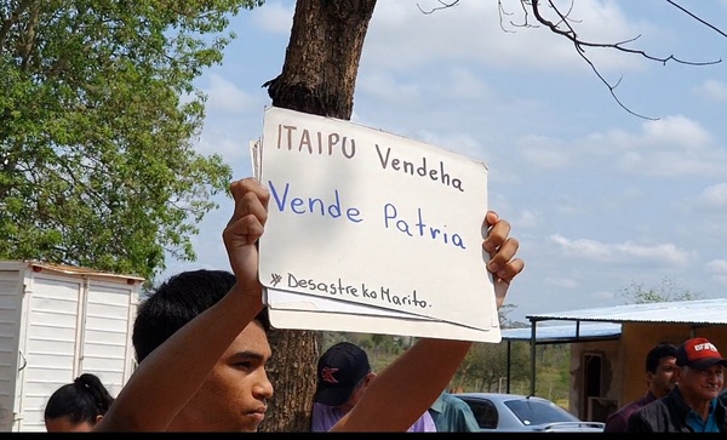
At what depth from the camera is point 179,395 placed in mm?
1857

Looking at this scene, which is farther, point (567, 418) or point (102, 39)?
point (102, 39)

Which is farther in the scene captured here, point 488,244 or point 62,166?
point 62,166

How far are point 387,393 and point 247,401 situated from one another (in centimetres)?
39

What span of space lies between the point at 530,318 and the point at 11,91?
9.13 meters

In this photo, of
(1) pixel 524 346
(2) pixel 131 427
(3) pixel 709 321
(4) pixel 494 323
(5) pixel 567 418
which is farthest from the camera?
(1) pixel 524 346

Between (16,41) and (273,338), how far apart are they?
1657 centimetres

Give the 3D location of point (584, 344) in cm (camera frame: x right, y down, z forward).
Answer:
(471, 266, 2622)

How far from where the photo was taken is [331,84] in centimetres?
507

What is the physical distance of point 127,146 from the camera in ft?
66.3

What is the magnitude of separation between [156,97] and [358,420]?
60.0ft

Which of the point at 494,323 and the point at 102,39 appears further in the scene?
the point at 102,39

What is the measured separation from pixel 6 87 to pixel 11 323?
17.9 ft

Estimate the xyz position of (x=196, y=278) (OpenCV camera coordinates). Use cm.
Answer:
(-35, 12, 257)

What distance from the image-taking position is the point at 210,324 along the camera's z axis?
1905 mm

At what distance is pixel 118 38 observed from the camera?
2030cm

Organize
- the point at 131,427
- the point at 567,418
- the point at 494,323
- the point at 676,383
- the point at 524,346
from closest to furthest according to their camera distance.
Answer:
1. the point at 131,427
2. the point at 494,323
3. the point at 676,383
4. the point at 567,418
5. the point at 524,346

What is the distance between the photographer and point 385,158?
7.18 ft

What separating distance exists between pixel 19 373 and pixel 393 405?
12.6m

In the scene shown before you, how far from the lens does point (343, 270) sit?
2.08 metres

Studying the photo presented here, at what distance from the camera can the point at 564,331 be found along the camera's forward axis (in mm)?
29031

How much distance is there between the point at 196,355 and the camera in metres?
1.88

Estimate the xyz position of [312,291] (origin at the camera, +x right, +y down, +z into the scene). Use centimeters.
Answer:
(-8, 12, 202)
